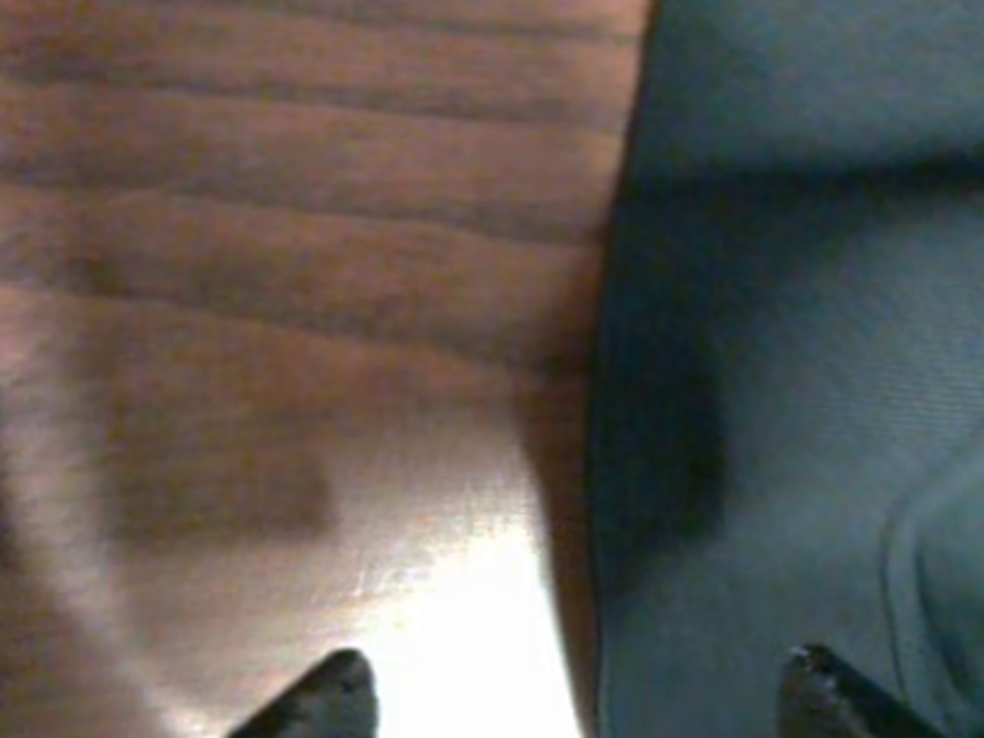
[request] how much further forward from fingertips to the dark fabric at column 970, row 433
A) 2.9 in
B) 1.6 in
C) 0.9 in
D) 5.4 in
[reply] B
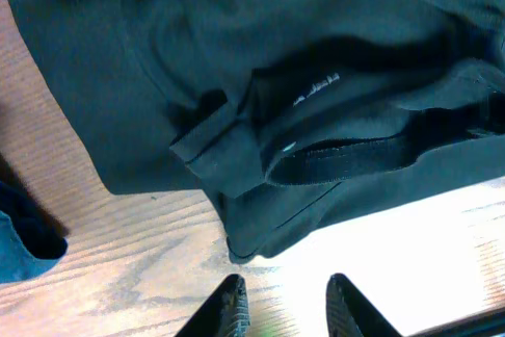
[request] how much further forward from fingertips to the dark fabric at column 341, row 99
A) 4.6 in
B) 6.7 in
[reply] A
